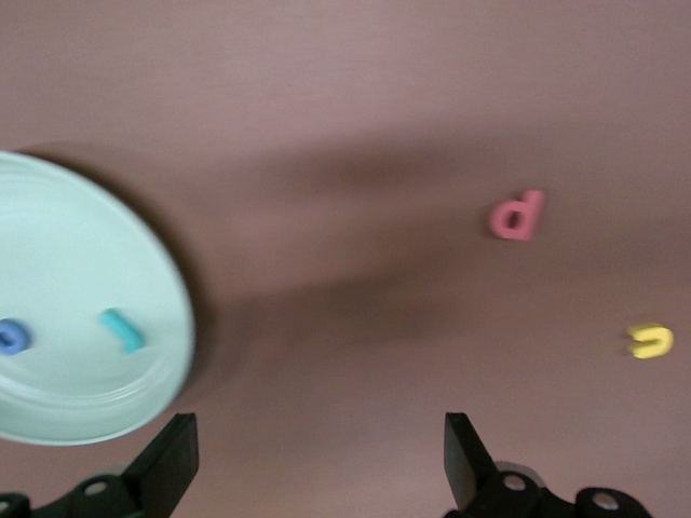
[request] How far is the green plate at (66,270) away from the spot at (81,246), in cm? No need to be exact.
[reply] 2 centimeters
[request] Find the depth of the green plate at (66,270).
(1) 45 centimeters (2) 26 centimeters (3) 15 centimeters
[reply] (2) 26 centimeters
[request] the camera and the spot at (81,246) more than 51 centimeters apart?
(1) Yes (2) No
[reply] (2) No
[request] Depth to the spot at (329,120), please.
(1) 16 centimeters (2) 24 centimeters
[reply] (2) 24 centimeters
[request] How far off is the spot at (329,120) from the spot at (553,77)?
(1) 29 centimeters (2) 19 centimeters (3) 44 centimeters (4) 13 centimeters
[reply] (4) 13 centimeters
[request] Say the depth of the spot at (504,106).
(1) 24 centimeters (2) 5 centimeters (3) 8 centimeters (4) 14 centimeters
[reply] (1) 24 centimeters
[request] What distance separates the spot at (371,357) from the camera?
(1) 16 centimeters (2) 30 centimeters
[reply] (2) 30 centimeters
[request] How far apart, point to point, are the spot at (504,106) and the spot at (624,155)?
(1) 4 centimeters (2) 8 centimeters
[reply] (2) 8 centimeters
